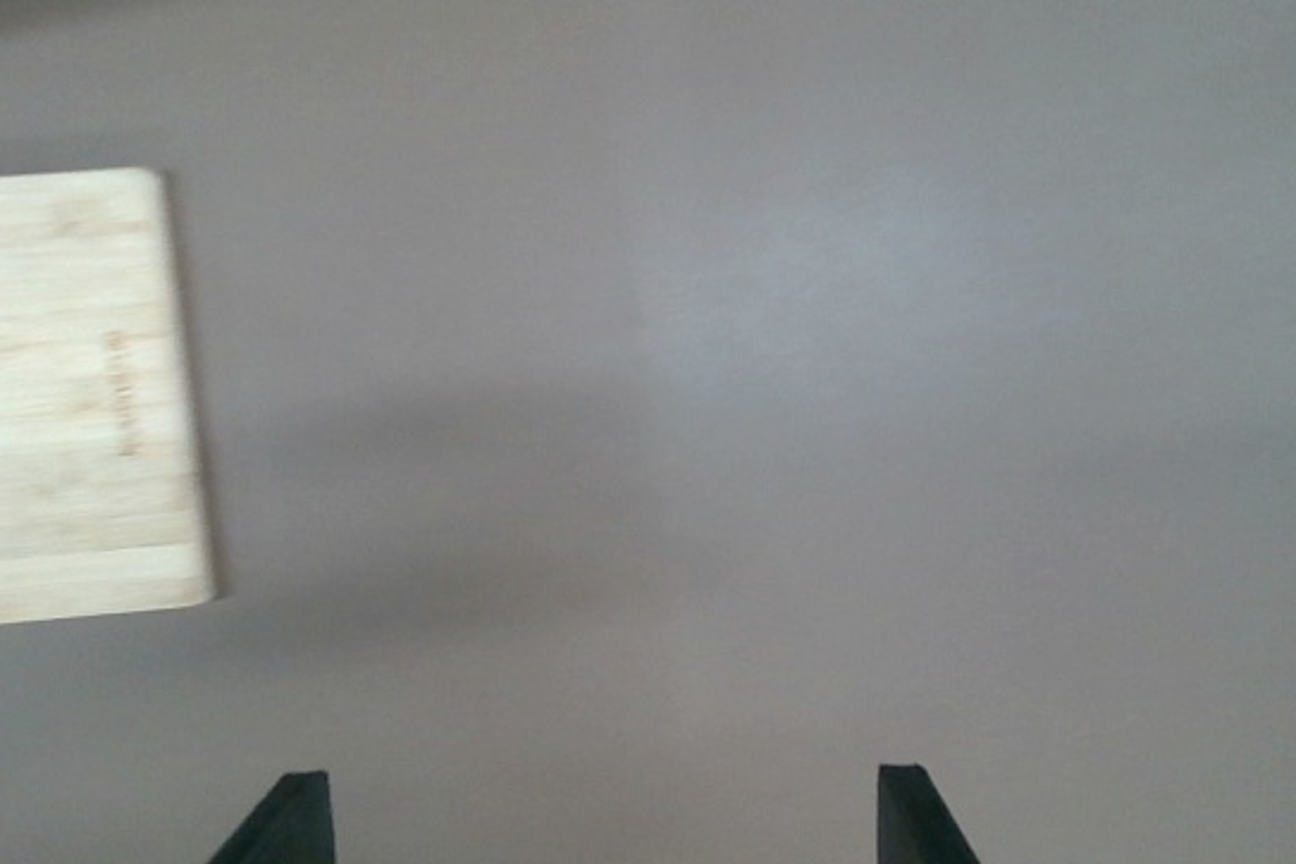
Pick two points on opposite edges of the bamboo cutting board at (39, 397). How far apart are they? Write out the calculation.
Real span ≈ 24.0 cm
Endpoints: (24, 178), (55, 616)
Span in pixels = √((55 - 24)² + (616 - 178)²) = 439 px
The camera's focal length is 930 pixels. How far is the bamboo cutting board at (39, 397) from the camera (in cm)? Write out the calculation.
Distance from the camera = focal length × real span / span in pixels = 930 × 24.0 / 439 = 50.8 cm
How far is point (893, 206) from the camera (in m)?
0.523
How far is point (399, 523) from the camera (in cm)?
52.7
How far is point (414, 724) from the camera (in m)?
0.538
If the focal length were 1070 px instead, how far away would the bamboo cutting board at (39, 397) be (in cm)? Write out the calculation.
Distance from the camera = focal length × real span / span in pixels = 1070 × 24.0 / 439 = 58.5 cm
